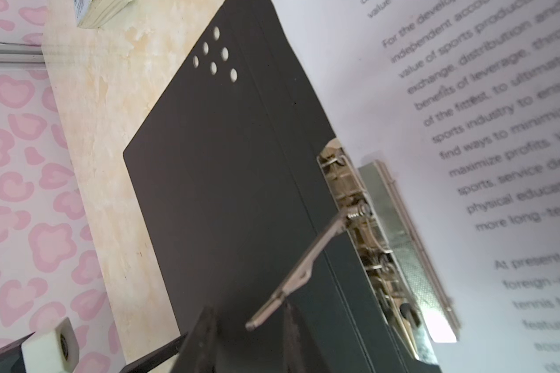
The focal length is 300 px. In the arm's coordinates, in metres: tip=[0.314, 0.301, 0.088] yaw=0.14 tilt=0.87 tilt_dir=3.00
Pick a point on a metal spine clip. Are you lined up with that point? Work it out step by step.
Metal spine clip: at (377, 245)
Spot straight below the gripper: (360, 238)
Gap right in the image ≈ 0.008 m
Gap up in the image ≈ -0.001 m
Image right, in the arm's axes = (cos(yaw), sin(yaw)) = (cos(0.14), sin(0.14)) = (0.990, 0.140)
Image up, in the arm's axes = (-sin(yaw), cos(yaw)) = (-0.140, 0.990)
Move = gap right × image right + gap up × image up = 0.008 × (0.990, 0.140) + (-0.001) × (-0.140, 0.990) = (0.008, 0.000) m
Goal = tip + move = (0.314, 0.301) + (0.008, 0.000) = (0.322, 0.301) m
Length of the move = √(0.008² + 0.000²) = 0.008 m
Lined up (within 0.02 m)? 0.008 < 0.02, so yes
